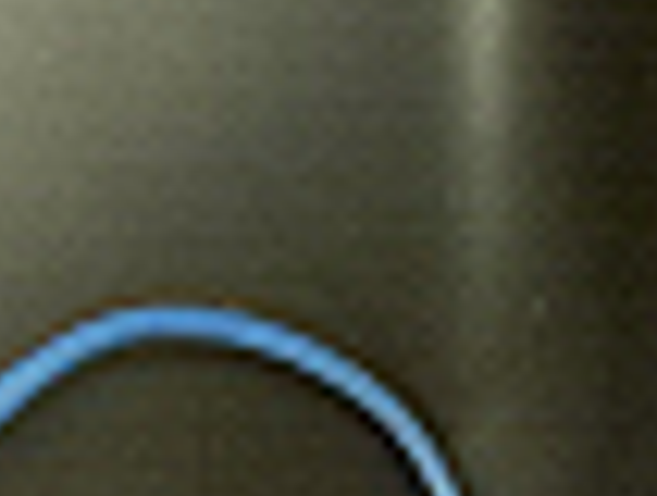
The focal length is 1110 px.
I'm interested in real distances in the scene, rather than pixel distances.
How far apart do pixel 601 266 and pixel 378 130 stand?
0.139ft

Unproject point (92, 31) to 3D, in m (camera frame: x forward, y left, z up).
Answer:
(0.169, 0.033, 0.031)

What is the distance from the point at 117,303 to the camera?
17.0 centimetres

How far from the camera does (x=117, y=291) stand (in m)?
0.170

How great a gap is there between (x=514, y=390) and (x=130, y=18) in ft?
0.275

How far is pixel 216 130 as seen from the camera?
0.175 m

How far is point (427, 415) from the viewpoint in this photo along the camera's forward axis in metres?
0.184

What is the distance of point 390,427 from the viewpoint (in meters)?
0.175

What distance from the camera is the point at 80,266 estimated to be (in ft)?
0.553

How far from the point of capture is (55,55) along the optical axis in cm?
16.8

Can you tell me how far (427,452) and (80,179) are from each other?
0.221ft

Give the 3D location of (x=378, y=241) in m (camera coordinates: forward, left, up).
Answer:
(0.181, -0.008, 0.001)

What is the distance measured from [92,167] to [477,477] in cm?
7.9

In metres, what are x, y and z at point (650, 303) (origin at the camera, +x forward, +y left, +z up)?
(0.172, -0.051, -0.009)

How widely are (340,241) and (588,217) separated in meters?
0.040

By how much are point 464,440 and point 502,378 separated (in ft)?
0.040

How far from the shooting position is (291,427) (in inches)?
6.90

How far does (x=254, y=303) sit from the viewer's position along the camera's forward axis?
0.176m
